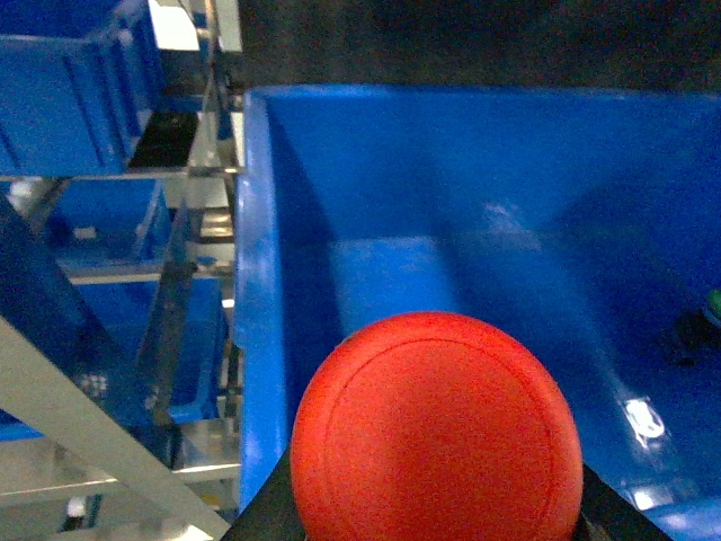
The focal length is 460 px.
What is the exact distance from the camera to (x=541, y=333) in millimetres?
442

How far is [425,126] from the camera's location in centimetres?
40.2

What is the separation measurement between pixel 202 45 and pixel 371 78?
1.924ft

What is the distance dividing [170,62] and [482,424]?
91.8cm

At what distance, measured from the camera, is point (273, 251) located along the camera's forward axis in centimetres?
24.7

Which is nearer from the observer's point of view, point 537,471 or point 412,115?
point 537,471

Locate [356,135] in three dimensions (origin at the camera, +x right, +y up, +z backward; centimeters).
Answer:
(-1.2, 12.6, -39.7)

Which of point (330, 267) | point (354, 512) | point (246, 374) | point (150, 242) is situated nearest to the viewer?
point (354, 512)

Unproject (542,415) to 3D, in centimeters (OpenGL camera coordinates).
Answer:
(2.5, -2.0, -6.6)

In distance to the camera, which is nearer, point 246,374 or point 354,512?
point 354,512

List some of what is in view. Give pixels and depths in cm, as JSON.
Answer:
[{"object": "red cap", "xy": [438, 428], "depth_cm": 6.4}]

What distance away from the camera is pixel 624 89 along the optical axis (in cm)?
42.8

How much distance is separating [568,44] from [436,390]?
0.421 metres

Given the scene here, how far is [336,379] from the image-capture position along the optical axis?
66 millimetres

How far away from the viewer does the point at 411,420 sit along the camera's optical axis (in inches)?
2.52

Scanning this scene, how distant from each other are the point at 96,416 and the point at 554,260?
0.450m

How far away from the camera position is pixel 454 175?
450 millimetres

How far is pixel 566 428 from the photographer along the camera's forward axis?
66mm
